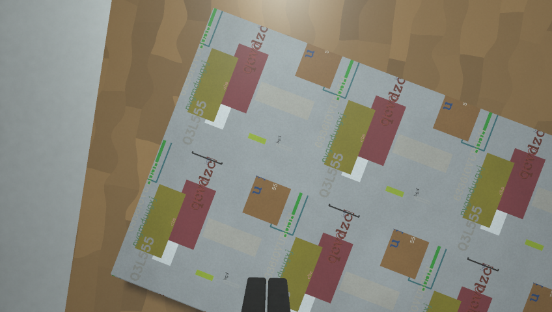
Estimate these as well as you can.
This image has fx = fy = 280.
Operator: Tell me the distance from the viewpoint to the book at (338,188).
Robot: 5.5 inches.
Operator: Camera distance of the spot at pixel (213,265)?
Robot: 5.5 inches.
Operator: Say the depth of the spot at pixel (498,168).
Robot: 5.4 inches.
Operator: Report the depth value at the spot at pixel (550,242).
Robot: 5.4 inches.
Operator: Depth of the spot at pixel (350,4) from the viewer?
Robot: 6.1 inches.
